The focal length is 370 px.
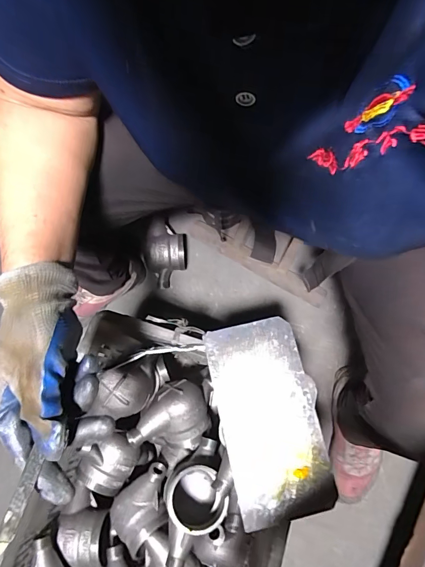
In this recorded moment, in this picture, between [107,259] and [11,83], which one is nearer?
[11,83]

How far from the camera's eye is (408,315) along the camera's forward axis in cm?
34.1

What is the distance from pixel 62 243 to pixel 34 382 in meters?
0.12

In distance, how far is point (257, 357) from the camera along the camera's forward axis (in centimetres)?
48.4

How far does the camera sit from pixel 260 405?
47.2cm

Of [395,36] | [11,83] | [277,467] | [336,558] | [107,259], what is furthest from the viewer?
[336,558]

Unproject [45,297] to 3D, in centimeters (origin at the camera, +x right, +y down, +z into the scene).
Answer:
(-12.8, 1.1, 28.4)

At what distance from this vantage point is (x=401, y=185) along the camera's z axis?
22.0cm

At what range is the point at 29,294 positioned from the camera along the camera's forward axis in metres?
0.28

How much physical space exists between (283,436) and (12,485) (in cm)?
58.6

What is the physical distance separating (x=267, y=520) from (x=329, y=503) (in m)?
0.08

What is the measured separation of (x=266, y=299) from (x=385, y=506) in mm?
436

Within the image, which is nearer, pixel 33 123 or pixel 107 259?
pixel 33 123

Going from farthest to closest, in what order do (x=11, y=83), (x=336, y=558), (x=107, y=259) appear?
(x=336, y=558), (x=107, y=259), (x=11, y=83)

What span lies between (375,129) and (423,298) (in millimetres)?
212

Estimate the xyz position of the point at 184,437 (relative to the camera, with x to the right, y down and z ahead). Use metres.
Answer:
(-0.044, 0.235, 0.563)

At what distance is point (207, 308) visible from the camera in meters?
0.78

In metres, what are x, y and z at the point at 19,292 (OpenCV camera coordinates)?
(-0.145, 0.007, 0.276)

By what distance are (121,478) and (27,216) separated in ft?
1.44

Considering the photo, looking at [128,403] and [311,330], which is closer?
[128,403]

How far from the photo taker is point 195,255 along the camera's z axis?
82.5 cm

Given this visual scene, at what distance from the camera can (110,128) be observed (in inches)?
15.14

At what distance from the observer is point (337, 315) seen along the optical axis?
0.77 metres
